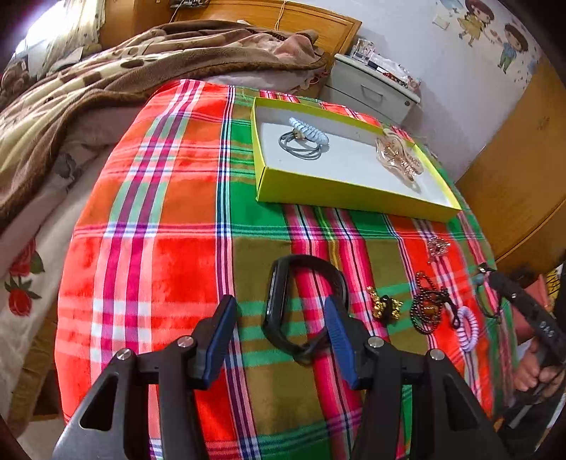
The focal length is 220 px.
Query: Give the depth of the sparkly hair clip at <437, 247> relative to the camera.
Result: The depth is 0.202 metres.
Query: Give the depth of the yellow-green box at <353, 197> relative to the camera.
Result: The depth is 0.176 metres.
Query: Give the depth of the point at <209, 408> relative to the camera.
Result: The depth is 0.087 metres.
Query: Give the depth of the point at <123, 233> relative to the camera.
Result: The depth is 0.122 metres.
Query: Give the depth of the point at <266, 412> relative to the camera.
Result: The depth is 0.093 metres.
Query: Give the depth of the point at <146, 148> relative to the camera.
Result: The depth is 0.169 metres.
